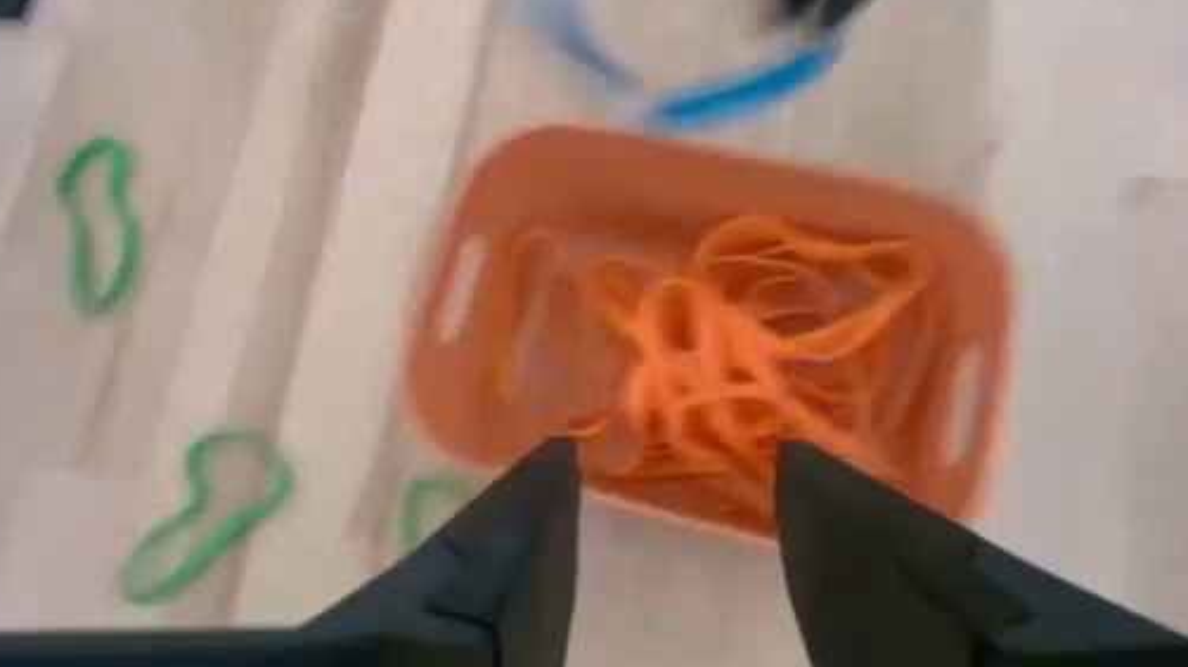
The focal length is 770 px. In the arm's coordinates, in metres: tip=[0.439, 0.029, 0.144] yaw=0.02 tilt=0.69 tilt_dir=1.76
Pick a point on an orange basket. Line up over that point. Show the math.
Orange basket: at (623, 195)
Where the gripper would land: (701, 534)
Offset right in the picture ≈ -0.021 m
Offset up in the picture ≈ 0.103 m
Picture right, in the arm's axes = (cos(yaw), sin(yaw)) = (cos(0.02), sin(0.02)) = (1.000, 0.020)
Picture up, in the arm's axes = (-sin(yaw), cos(yaw)) = (-0.020, 1.000)
Move = offset right × picture right + offset up × picture up = -0.021 × (1.000, 0.020) + 0.103 × (-0.020, 1.000) = (-0.023, 0.103) m
Goal = tip + move = (0.439, 0.029) + (-0.023, 0.103) = (0.416, 0.132) m
Length of the move = √((-0.023)² + 0.103²) = 0.106 m
Lined up before moving (within 0.02 m)? 0.106 ≥ 0.02, so no
